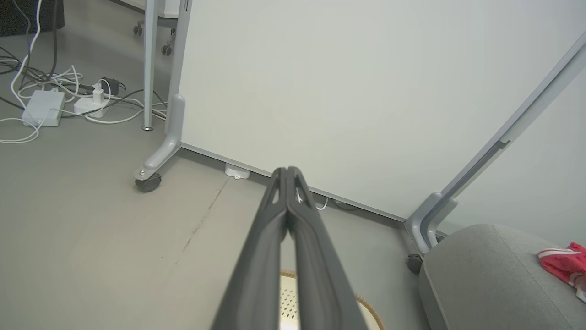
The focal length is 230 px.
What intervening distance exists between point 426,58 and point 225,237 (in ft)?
2.512

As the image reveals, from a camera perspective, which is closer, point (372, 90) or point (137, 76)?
point (372, 90)

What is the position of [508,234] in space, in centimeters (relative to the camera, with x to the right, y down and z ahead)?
(54.7, 19.6, 54.4)

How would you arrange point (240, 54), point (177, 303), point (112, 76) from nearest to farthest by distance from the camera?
point (177, 303) < point (240, 54) < point (112, 76)

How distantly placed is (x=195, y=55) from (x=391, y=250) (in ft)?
3.176

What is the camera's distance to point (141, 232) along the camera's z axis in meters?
0.578

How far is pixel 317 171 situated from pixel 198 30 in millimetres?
581

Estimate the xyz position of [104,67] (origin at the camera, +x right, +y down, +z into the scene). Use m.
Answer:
(-1.137, -0.545, 1.301)

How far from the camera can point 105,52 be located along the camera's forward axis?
1.479 m

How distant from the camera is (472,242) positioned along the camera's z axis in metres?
0.576

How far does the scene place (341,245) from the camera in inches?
31.38

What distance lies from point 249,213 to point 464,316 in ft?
2.083

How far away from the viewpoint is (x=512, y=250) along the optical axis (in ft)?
1.633

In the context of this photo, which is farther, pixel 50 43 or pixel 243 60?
pixel 50 43

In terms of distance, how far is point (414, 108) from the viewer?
685 mm

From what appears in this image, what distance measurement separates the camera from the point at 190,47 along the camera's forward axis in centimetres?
63.7

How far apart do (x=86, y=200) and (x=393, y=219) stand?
1.139 m

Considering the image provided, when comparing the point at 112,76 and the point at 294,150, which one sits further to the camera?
the point at 112,76

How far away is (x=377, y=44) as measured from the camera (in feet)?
1.974

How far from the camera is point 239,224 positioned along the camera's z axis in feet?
2.331

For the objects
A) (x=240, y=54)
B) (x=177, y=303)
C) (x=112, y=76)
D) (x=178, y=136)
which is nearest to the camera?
(x=177, y=303)

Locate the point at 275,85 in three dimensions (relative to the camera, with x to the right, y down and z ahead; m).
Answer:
(-0.053, -0.219, 0.678)

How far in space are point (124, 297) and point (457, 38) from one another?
1010 mm
